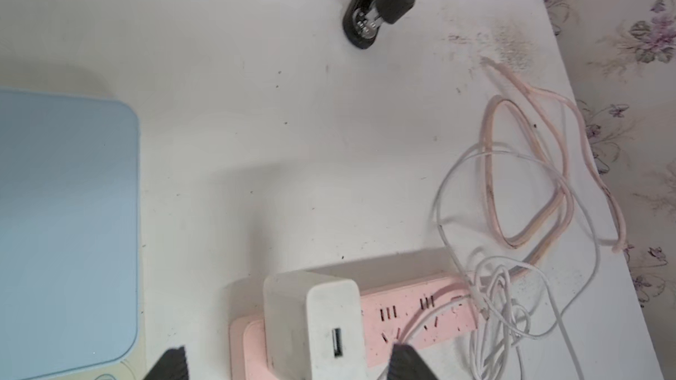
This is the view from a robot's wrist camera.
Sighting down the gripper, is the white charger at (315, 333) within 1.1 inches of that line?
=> nope
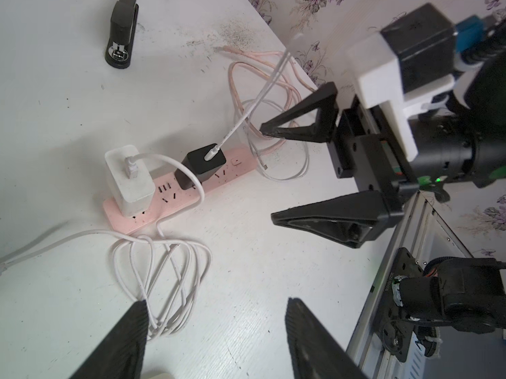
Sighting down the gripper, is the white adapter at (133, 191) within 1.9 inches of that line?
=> nope
